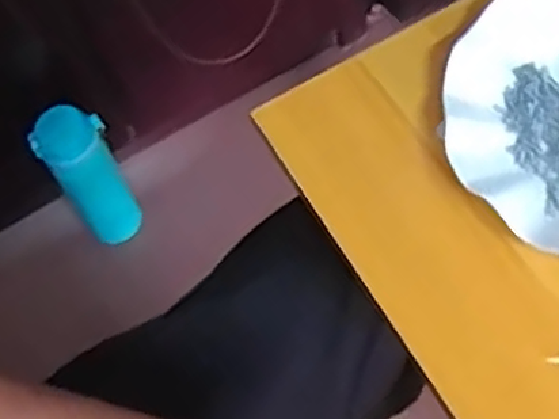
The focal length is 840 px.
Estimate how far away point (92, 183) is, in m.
0.89
